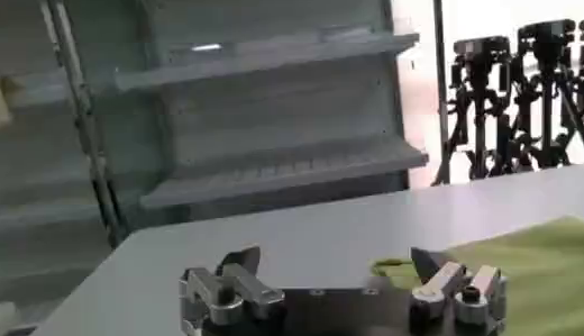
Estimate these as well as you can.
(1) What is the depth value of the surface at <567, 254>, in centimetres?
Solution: ~37.5 centimetres
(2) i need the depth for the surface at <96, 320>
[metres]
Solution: ~0.460 metres
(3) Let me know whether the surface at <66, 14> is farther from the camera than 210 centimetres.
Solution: no
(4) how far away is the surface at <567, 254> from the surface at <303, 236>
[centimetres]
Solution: ~34.6 centimetres
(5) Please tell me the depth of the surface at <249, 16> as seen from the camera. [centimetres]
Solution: ~139.5 centimetres
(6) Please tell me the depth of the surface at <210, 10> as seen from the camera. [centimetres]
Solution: ~138.9 centimetres
